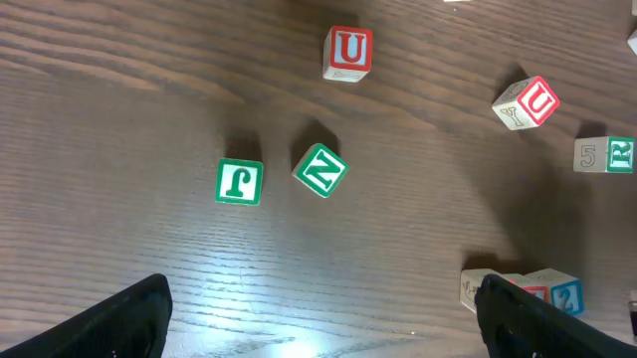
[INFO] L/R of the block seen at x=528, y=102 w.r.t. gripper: right
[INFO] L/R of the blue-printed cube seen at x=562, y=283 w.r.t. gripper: right
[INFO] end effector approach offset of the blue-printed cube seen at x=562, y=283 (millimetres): 130
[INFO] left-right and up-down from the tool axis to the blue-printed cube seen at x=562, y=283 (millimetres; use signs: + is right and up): (201, -122)
